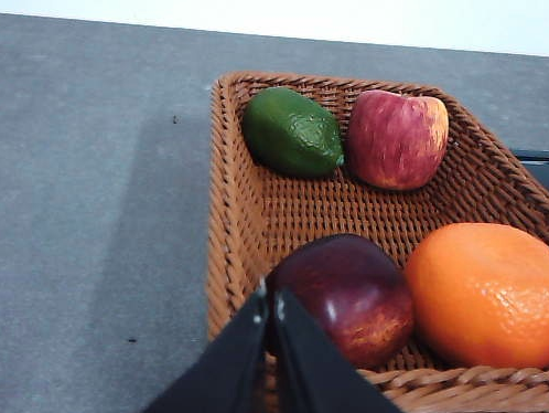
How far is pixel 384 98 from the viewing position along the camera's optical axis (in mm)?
342

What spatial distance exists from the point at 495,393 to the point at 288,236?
0.543ft

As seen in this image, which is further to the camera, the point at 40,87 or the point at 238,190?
the point at 40,87

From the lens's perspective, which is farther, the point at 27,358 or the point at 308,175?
the point at 308,175

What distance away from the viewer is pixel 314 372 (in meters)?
0.088

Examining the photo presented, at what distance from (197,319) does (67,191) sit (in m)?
0.147

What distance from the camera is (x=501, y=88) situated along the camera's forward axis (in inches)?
24.43

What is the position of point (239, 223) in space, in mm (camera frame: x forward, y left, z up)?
(244, 17, -8)

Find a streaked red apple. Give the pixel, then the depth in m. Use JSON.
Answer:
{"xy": [398, 138], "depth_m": 0.334}

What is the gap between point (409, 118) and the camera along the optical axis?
1.090 feet

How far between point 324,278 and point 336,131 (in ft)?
0.573

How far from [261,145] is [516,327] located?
8.31 inches

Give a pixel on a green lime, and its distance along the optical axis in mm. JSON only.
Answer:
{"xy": [292, 129], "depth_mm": 346}

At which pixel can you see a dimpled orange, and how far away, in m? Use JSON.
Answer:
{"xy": [493, 294], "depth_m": 0.214}

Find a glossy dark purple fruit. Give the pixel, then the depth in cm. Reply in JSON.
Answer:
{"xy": [341, 296], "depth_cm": 20.2}

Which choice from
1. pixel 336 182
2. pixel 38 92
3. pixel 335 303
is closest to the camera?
pixel 335 303

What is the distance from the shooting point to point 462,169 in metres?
0.356

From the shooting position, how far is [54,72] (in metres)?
0.509

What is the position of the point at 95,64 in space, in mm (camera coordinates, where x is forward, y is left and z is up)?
(538, 194, 153)

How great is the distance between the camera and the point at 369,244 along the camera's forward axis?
0.230m

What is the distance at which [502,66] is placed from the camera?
27.26 inches
